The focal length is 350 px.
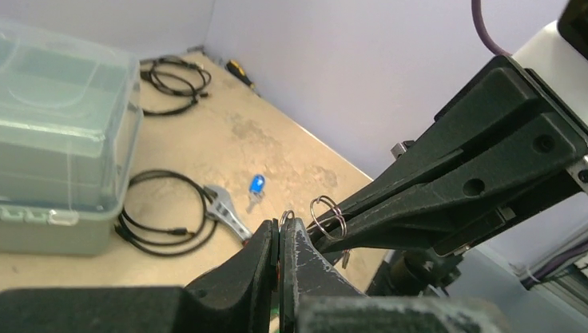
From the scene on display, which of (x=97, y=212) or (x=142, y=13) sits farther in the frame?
(x=142, y=13)

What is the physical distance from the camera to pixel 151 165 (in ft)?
2.014

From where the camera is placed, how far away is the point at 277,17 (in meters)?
0.864

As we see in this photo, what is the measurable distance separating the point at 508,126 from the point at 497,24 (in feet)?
1.951

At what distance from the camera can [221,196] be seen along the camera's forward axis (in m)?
0.601

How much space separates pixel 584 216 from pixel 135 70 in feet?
2.820

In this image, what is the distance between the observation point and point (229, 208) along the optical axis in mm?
591

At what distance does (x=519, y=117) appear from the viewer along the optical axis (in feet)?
0.508

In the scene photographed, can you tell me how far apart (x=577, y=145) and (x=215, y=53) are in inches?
39.51

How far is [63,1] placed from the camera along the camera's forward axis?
63.3 cm

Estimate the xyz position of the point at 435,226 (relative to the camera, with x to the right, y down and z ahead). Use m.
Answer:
(0.077, 0.033, 0.185)

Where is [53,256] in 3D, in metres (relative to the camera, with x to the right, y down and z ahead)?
(-0.309, 0.116, 0.445)

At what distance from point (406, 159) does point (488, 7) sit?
61.4cm

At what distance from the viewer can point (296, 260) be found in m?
0.096

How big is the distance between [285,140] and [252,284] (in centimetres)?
74.6

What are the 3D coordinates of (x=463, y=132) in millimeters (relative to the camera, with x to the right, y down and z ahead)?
(81, -16, 162)

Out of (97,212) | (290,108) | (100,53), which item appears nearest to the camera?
(97,212)

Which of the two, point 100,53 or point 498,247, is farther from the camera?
point 498,247

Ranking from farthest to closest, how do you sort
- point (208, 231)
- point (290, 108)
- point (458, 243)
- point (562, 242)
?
point (290, 108), point (562, 242), point (208, 231), point (458, 243)

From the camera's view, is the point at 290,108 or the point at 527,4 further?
the point at 290,108

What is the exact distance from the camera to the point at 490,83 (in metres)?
0.157

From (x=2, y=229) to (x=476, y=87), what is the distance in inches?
18.45

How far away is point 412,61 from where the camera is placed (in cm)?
73.5
